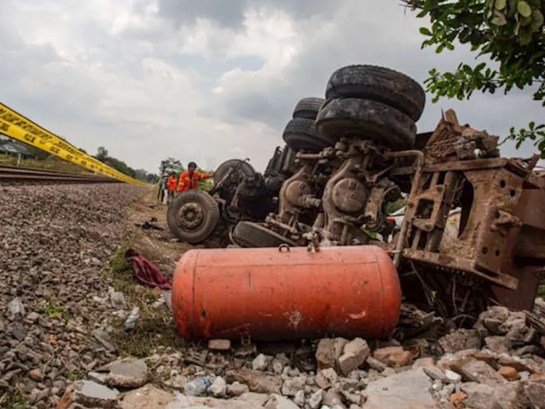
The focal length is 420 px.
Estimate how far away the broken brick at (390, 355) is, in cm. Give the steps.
Edge pixels: (372, 356), (412, 355)
Real span ≈ 29.5 cm
Span in the image = √((412 - 372)² + (356 - 355)²) = 40 px
Depth = focal length × real span / span in the image = 420 × 29.5 / 40 = 309.8 cm
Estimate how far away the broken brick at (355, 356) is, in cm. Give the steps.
Edge pixels: (337, 367), (367, 343)
Real span ≈ 27.9 cm
Span in the image = √((367 - 337)² + (367 - 343)²) = 38 px
Depth = focal length × real span / span in the image = 420 × 27.9 / 38 = 308.4 cm
